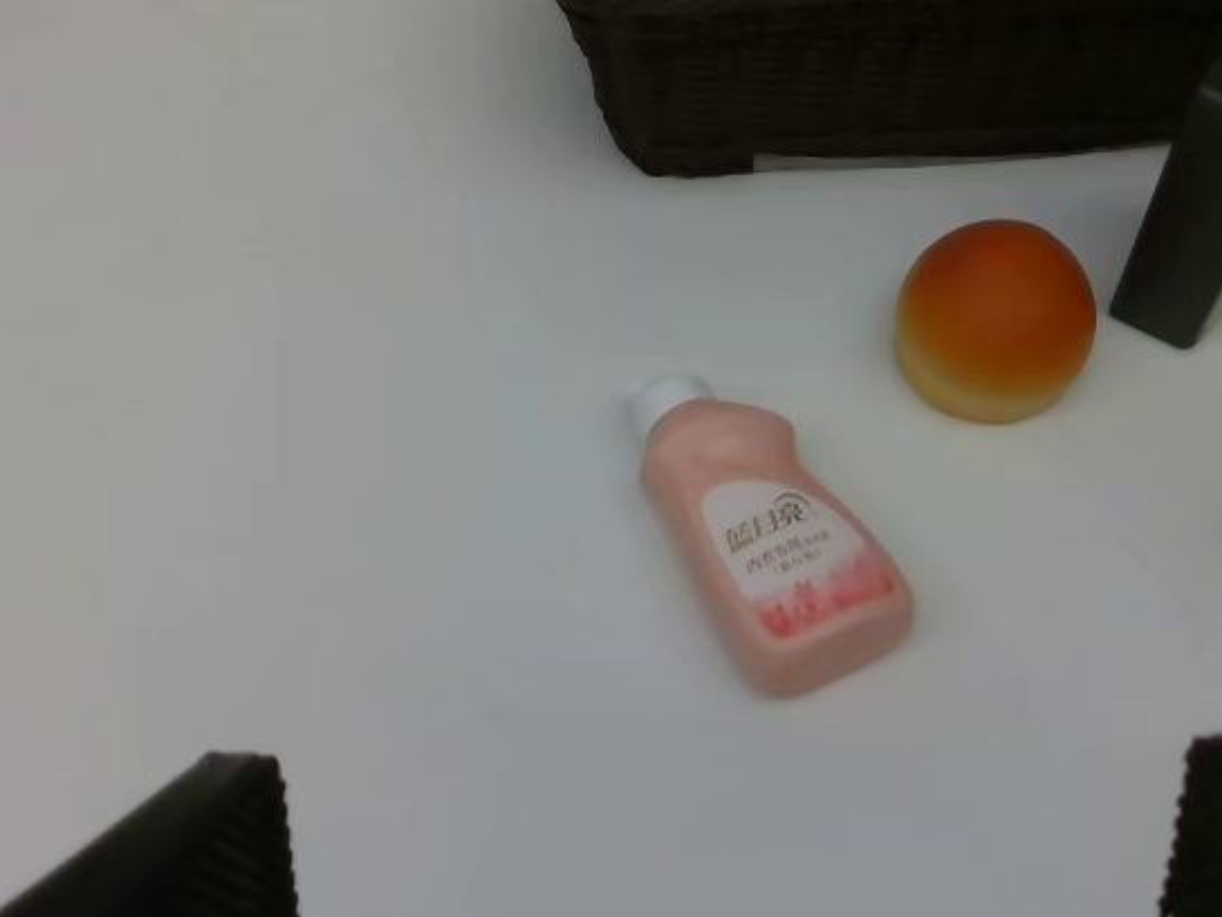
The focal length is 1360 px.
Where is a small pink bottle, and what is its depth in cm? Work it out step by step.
Position in the image: (772, 575)
Endpoints: (686, 564), (823, 488)
Span in the image = √((823 − 686)² + (564 − 488)²) = 157 px
Real span ≈ 5.0 cm
Depth = focal length × real span ÷ span in the image = 1360 × 5.0 ÷ 157 = 43.3 cm
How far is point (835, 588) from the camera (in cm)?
40.1
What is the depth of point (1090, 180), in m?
0.548
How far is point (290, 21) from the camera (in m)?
0.599
